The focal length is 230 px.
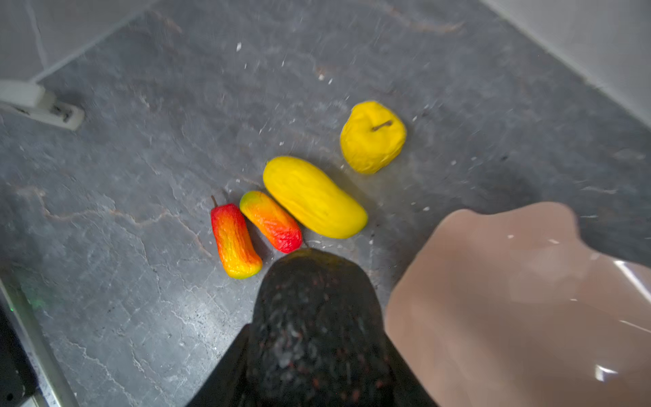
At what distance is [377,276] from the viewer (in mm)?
264

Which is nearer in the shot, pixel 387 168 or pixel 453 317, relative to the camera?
pixel 453 317

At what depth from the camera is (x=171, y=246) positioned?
0.273m

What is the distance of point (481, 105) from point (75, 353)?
57.1cm

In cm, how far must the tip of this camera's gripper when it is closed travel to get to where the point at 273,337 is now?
3.6

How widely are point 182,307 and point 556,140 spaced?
508 millimetres

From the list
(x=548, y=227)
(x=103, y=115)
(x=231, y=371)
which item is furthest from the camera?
(x=103, y=115)

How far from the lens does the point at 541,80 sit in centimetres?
32.3

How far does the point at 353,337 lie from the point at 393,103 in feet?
1.018

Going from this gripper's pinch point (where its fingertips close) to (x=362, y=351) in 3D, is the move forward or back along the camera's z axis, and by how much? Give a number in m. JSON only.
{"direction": "back", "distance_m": 0.030}

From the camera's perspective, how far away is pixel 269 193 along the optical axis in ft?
0.929

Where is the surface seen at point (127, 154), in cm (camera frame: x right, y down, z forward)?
(-24.7, -5.7, 30.0)

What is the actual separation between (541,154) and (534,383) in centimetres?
25.0

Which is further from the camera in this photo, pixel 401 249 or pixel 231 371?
pixel 401 249

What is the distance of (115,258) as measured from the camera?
271 mm

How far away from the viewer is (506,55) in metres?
0.332

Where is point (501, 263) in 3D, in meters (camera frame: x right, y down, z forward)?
(0.199, 0.062, 0.245)

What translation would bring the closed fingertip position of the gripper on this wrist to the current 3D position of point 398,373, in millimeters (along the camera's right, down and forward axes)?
(25, -4, -29)

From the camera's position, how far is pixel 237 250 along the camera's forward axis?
242mm

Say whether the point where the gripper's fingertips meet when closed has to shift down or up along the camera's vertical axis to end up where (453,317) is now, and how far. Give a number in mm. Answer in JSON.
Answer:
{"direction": "down", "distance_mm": 65}

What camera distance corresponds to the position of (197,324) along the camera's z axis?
10.00 inches

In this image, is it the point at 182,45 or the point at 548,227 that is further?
the point at 182,45

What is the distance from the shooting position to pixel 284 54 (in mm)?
329

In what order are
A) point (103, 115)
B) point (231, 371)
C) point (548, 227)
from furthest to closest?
point (103, 115) > point (548, 227) > point (231, 371)

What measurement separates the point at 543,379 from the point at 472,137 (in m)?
0.255

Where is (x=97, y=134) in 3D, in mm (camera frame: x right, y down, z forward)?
(-294, -84, 307)

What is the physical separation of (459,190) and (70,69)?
564 mm
